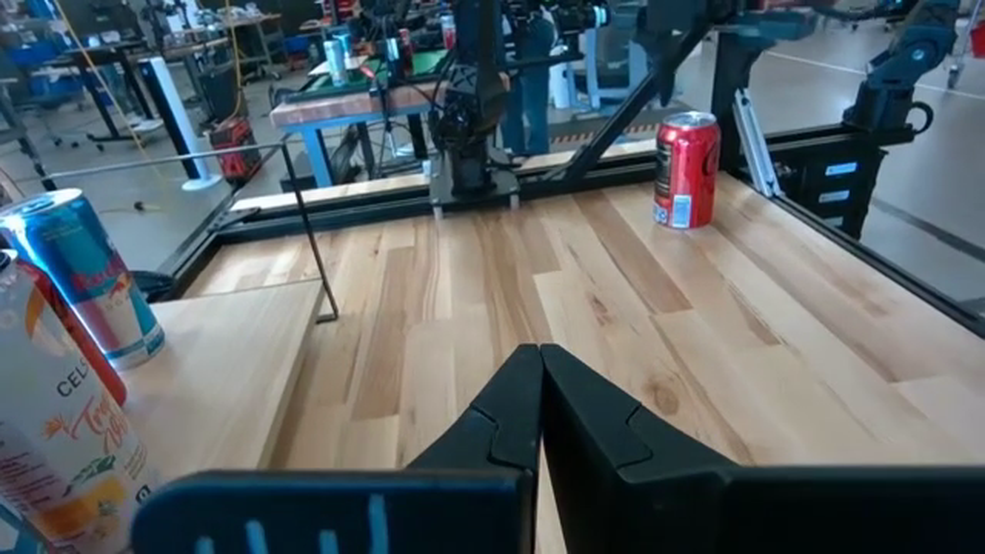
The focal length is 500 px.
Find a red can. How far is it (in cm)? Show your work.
Location: (688, 136)
Opposite edges: (684, 228), (690, 113)
Size in the image = √((690 − 684)² + (228 − 113)²) = 115 px
Real size ≈ 12.5 cm
Distance from the camera = focal length × real size / size in the image = 500 × 12.5 / 115 = 54.3 cm
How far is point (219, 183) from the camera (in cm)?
366.9
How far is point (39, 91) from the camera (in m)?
4.192
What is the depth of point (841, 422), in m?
0.328
